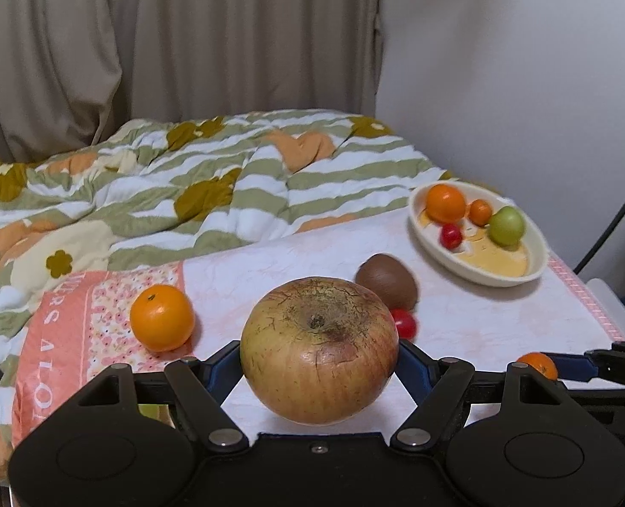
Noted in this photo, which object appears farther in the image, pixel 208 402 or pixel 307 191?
pixel 307 191

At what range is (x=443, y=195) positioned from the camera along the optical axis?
0.38m

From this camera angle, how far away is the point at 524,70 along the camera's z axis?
64.8 cm

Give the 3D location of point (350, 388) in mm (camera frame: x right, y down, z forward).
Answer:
(14, 49, 109)

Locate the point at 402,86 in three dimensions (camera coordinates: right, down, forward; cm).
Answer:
(36.7, -70.0, 115.9)

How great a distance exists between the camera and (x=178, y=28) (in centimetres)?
95.3

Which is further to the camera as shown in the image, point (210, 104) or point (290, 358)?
point (210, 104)

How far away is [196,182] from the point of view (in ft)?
2.64

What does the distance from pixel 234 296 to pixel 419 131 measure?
44.60 inches

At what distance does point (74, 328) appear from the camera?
24.9 centimetres

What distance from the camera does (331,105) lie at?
1470mm

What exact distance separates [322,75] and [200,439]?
5.149 ft

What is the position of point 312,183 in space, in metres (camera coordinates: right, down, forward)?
(0.000, -0.187, 0.836)

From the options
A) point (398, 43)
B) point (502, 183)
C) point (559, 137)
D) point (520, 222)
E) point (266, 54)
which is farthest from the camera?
point (266, 54)

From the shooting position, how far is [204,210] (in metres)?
0.70

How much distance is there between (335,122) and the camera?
1099 millimetres

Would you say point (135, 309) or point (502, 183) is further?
point (502, 183)

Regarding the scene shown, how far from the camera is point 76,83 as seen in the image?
806mm

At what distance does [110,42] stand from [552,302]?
1399 millimetres

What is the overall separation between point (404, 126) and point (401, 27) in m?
0.44

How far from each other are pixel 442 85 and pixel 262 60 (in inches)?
29.29

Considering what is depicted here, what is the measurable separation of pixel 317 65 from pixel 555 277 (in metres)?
1.36

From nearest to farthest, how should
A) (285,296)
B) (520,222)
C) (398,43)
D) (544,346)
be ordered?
(285,296), (544,346), (520,222), (398,43)
